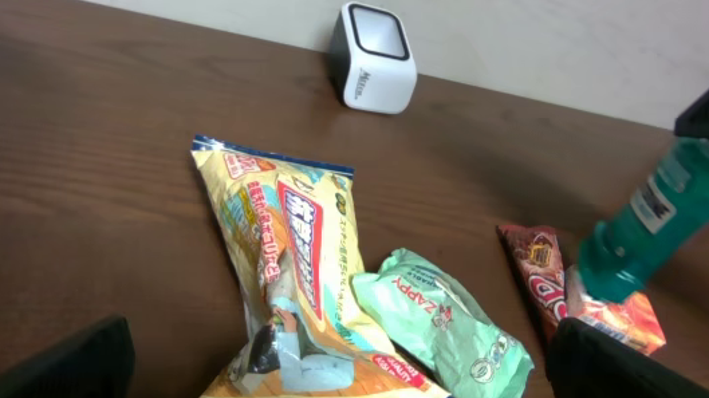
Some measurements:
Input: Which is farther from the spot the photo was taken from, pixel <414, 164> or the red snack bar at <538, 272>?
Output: pixel <414, 164>
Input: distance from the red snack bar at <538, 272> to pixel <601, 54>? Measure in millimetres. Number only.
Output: 562
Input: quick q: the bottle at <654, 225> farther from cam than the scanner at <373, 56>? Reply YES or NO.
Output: NO
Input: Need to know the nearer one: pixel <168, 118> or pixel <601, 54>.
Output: pixel <168, 118>
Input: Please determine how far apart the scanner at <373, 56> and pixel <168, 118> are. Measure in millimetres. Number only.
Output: 235
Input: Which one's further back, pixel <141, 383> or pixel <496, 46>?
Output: pixel <496, 46>
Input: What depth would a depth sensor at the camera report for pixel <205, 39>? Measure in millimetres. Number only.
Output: 526
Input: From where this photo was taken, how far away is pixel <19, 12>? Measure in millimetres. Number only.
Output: 430
